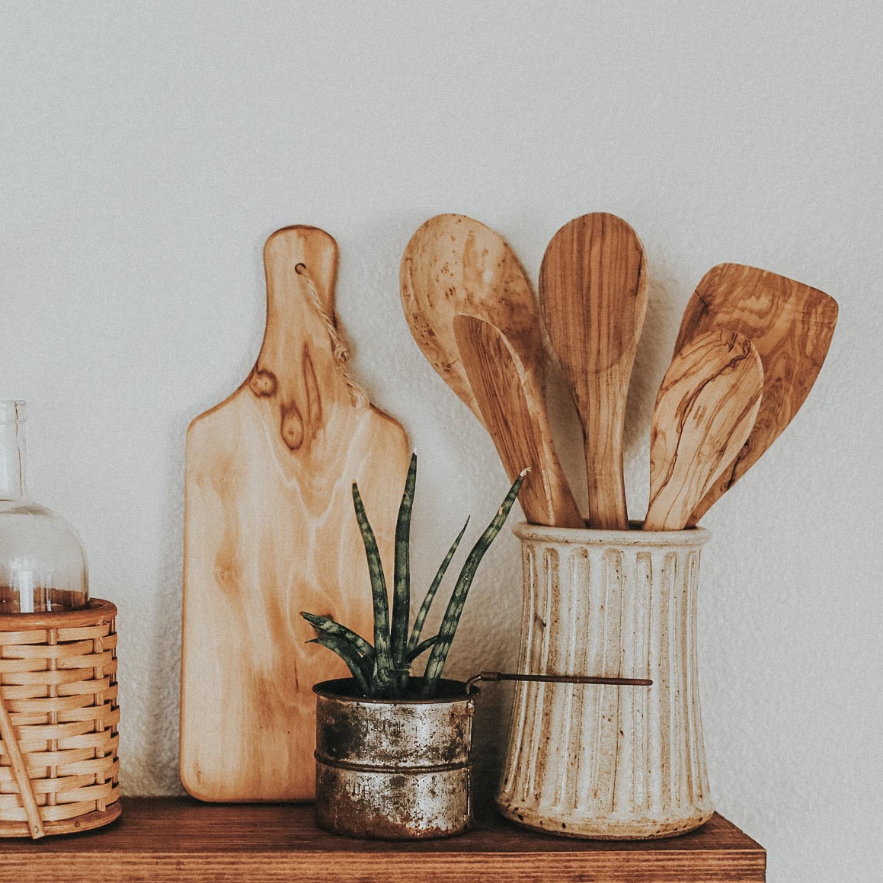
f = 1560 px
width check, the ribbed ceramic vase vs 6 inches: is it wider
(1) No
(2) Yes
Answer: (1)
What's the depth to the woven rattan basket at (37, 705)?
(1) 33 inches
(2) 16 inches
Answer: (1)
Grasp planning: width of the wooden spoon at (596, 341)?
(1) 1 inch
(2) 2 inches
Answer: (2)
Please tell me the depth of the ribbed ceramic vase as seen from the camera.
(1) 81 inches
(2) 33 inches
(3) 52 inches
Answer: (2)
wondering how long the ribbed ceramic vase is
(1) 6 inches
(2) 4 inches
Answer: (1)
